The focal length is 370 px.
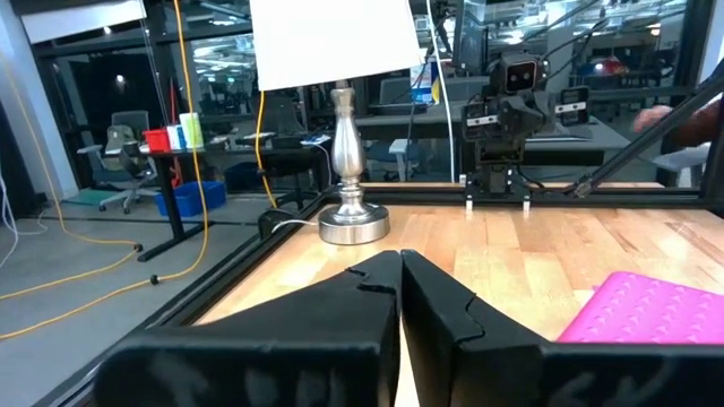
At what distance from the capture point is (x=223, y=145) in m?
2.43

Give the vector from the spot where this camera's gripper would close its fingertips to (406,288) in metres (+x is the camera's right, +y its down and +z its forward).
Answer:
(0.000, 0.001, -0.018)

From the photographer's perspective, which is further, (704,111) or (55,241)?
(55,241)

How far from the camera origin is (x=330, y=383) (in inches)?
1.42

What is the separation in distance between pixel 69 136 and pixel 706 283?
5.60 meters

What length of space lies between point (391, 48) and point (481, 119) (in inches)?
6.95

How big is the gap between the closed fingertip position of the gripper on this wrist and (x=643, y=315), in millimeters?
270

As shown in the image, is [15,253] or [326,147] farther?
[15,253]

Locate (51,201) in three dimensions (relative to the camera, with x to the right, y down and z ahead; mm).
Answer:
(-3677, -68, 4243)

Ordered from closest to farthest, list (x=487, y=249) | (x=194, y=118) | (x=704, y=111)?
(x=487, y=249)
(x=704, y=111)
(x=194, y=118)

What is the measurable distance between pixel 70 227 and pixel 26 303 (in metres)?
1.69

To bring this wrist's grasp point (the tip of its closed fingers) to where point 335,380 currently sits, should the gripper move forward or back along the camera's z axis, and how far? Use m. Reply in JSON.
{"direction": "back", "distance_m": 0.074}

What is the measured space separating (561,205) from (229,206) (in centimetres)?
375.8

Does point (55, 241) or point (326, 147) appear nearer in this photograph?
point (326, 147)

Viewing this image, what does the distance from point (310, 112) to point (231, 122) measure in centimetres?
109.4

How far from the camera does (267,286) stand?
49.6cm

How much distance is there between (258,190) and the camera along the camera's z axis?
13.201 feet

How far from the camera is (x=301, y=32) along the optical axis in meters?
0.50

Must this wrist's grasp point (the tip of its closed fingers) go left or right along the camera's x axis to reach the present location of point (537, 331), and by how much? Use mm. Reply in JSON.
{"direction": "right", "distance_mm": 164}

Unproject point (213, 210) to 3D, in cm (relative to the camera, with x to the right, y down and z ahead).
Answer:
(-159.7, 3.5, 384.1)

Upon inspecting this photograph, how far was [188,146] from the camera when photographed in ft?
8.22

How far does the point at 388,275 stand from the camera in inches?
3.40

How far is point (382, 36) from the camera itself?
1.627ft

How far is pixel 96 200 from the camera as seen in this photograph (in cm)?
440.0

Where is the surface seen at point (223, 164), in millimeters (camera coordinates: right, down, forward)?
(-1540, -469, 3972)

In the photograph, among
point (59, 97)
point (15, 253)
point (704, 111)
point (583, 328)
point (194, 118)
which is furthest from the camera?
point (59, 97)

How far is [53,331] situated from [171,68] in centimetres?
295.6
